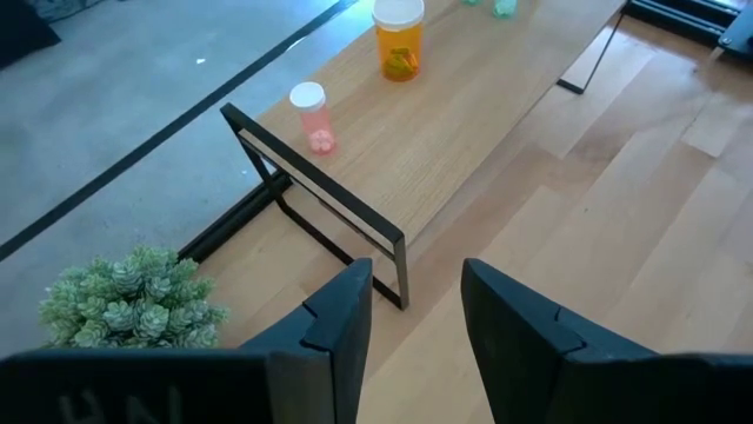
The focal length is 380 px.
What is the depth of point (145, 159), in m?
1.505
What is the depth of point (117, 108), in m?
1.652
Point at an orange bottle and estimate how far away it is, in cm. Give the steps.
Location: (400, 42)
Opposite edges: (377, 40), (420, 40)
Span in pixels = 420 - 377 = 43 px
Physical span ≈ 3.8 cm
Distance = focal length * physical span / span in pixels = 380 * 3.8 / 43 = 33.6 cm
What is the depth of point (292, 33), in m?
1.819
